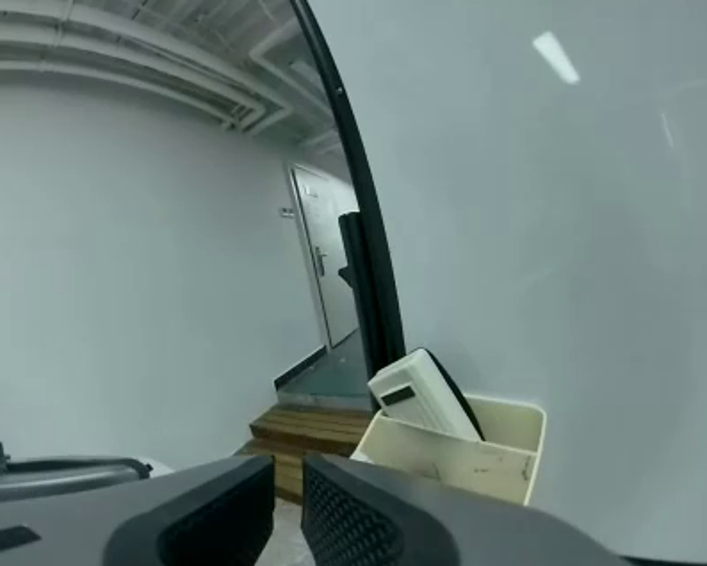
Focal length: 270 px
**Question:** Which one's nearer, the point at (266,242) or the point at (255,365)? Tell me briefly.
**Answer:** Should be the point at (255,365).

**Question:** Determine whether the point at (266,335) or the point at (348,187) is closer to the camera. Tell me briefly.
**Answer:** Closer: the point at (266,335)

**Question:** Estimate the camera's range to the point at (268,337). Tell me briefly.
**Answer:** Roughly 1.88 m.

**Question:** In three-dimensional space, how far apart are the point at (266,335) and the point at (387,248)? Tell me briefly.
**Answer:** Around 1.81 m, point to point.

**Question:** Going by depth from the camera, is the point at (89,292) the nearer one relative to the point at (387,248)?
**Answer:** no

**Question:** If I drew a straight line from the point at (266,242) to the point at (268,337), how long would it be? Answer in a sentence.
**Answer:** That's roughly 0.75 m.

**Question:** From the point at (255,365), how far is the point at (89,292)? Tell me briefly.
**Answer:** Estimated: 1.15 m.

